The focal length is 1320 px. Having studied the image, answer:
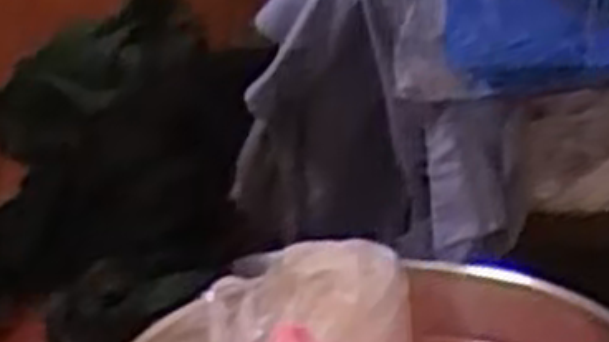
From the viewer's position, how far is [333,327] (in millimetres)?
892

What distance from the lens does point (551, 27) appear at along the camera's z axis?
3.306ft

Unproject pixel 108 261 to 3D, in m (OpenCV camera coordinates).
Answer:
(-0.251, 0.116, 1.716)

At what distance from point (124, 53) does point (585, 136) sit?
0.864 m

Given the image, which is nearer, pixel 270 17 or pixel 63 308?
pixel 270 17

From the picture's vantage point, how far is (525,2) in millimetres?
1015

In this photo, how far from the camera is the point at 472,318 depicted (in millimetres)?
975

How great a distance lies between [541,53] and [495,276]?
0.172 metres

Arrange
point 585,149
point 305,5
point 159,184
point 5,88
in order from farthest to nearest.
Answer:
point 5,88 > point 159,184 > point 585,149 > point 305,5

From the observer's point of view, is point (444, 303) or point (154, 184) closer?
point (444, 303)

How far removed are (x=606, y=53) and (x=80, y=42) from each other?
1.092 metres

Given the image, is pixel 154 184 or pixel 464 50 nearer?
pixel 464 50

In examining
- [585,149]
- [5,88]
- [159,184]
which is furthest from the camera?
[5,88]

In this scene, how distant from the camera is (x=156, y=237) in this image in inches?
65.07

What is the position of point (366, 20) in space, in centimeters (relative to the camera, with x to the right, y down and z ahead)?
(5.3, -12.9, 112.3)

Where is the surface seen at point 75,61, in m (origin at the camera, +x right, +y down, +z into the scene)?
(-0.327, -0.156, 1.897)

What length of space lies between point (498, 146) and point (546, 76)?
0.125 meters

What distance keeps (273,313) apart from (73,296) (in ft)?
2.971

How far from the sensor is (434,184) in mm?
1136

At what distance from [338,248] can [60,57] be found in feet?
3.513

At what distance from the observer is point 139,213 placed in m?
1.678

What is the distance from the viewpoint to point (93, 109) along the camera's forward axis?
1.911 metres

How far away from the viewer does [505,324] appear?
96.8cm
